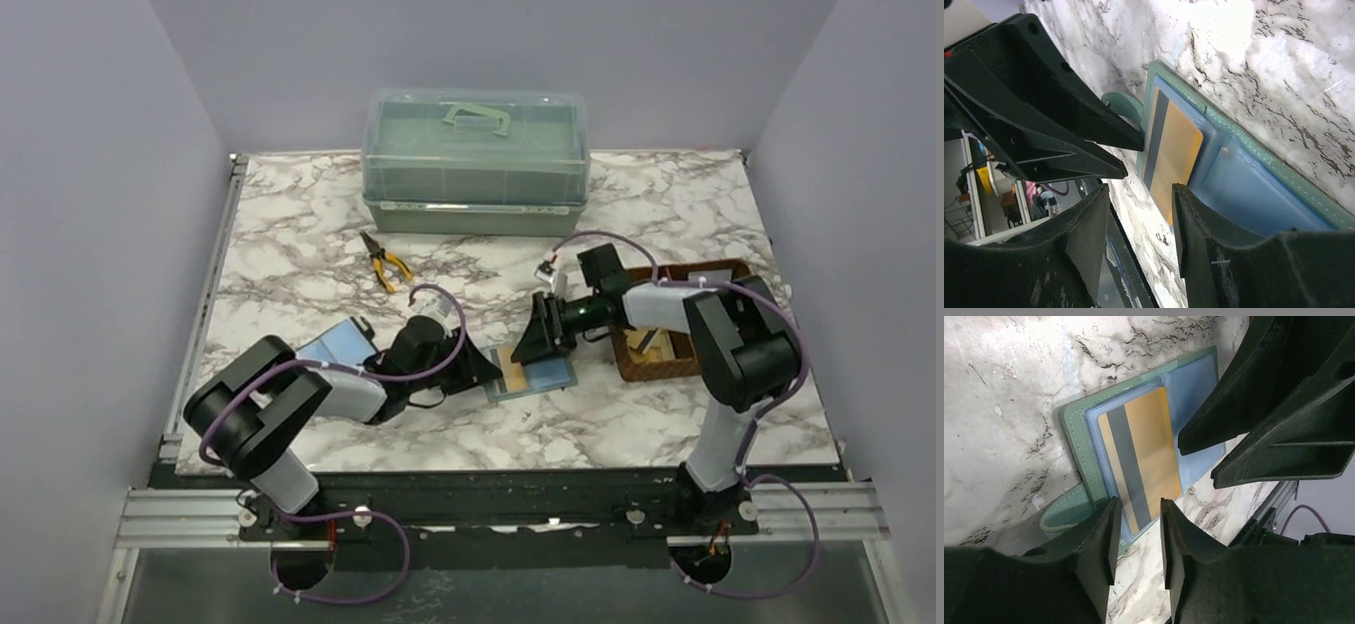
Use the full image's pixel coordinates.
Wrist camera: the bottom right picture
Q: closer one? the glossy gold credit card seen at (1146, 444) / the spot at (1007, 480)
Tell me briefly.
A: Closer: the spot at (1007, 480)
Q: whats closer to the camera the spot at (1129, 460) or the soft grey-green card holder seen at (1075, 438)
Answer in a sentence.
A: The soft grey-green card holder seen at (1075, 438) sits closer.
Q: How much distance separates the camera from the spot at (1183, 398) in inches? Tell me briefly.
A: About 7.4 inches.
